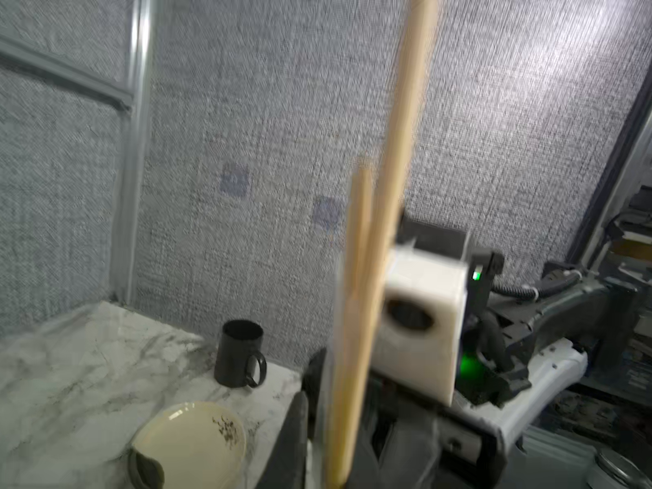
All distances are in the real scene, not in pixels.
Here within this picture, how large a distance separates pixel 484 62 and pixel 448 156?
0.551 feet

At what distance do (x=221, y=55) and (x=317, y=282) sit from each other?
526mm

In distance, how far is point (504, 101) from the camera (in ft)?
1.780

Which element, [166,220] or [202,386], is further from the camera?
[166,220]

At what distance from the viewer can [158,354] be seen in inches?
20.34

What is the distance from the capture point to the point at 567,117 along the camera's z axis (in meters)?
0.533

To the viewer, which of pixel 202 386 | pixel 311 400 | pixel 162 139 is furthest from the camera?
pixel 162 139

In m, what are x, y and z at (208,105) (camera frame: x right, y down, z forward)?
(-0.272, -0.300, 0.625)

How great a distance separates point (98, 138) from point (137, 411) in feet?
1.754

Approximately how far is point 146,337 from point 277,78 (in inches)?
23.06

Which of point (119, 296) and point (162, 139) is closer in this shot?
point (162, 139)

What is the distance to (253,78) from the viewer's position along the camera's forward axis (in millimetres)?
602

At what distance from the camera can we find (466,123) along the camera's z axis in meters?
0.558

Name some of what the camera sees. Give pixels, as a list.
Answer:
- sticks (387, 212)

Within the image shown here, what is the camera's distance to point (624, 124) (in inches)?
20.56

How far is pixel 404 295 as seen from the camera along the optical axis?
97mm

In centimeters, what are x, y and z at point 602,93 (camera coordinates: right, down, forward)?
(50.0, -25.8, 51.9)

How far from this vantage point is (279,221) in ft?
2.104
